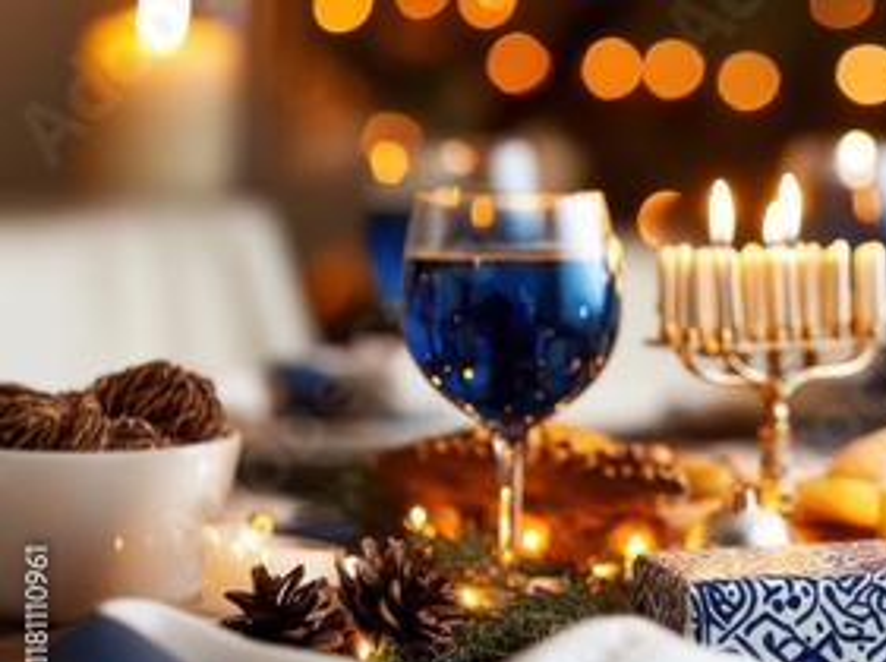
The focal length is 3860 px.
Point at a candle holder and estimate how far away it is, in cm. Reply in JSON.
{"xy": [774, 316], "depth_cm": 171.7}
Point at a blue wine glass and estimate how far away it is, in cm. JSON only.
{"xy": [512, 310], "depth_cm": 156.7}
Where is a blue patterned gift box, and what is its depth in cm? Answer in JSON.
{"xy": [859, 622], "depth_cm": 139.9}
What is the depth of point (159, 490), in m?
1.570
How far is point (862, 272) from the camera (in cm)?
172.8
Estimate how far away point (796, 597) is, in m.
1.389
